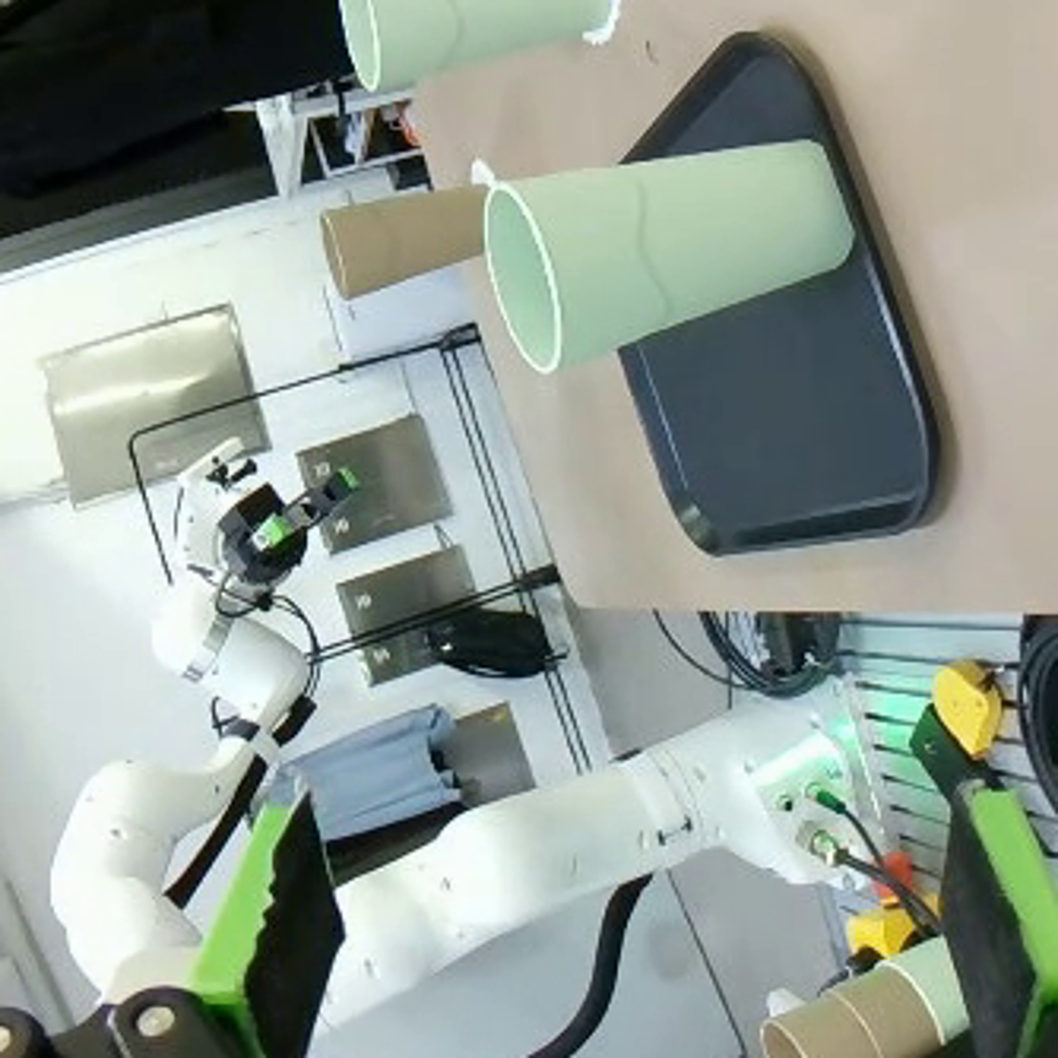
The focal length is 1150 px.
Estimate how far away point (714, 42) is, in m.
0.59
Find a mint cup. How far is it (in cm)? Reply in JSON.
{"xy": [603, 258], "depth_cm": 47.1}
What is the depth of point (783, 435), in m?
0.66
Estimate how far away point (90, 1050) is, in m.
0.09
